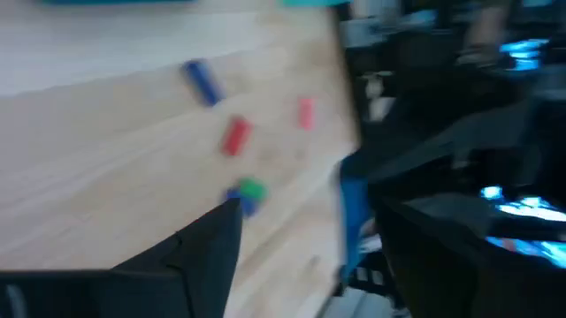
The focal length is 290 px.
| jaws-to-blue eraser located at x=201, y=78 translation (mm; use signs: + is right and up and forward) | (-100, 35, 217) |
| range to the red eraser located at x=240, y=127 from gripper tips (mm) | 253 |
